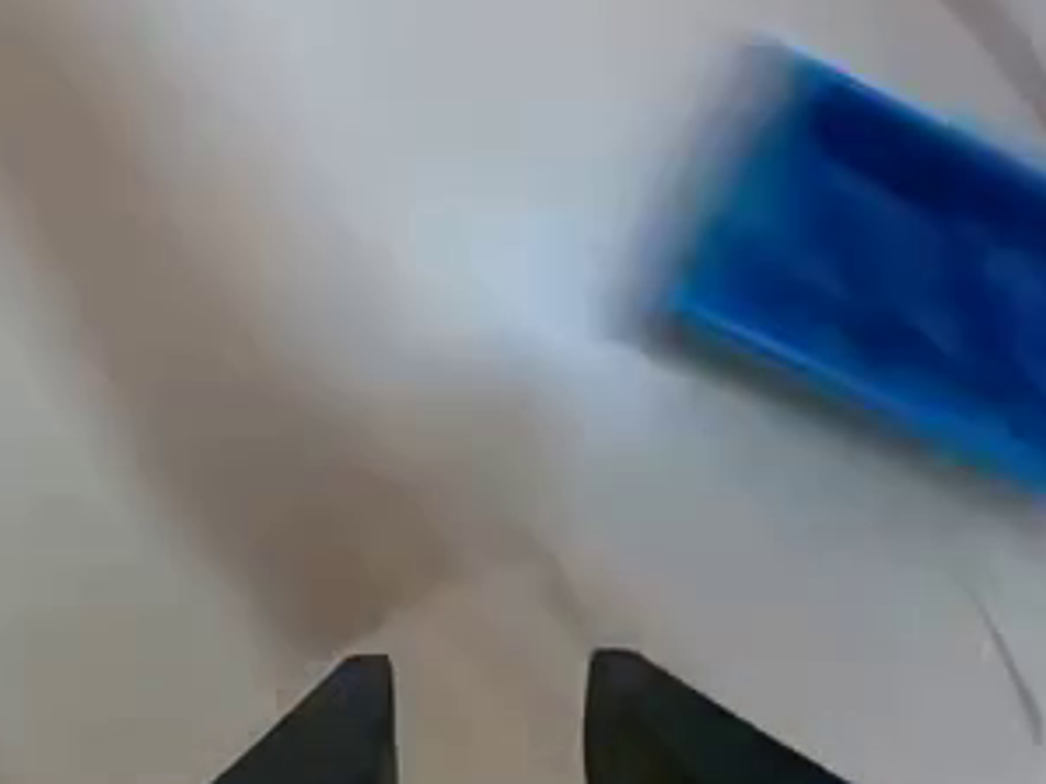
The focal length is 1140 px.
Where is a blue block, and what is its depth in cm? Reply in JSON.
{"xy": [907, 267], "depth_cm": 13.7}
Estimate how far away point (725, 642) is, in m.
0.149
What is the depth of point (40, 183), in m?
0.153
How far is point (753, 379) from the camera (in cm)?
14.5
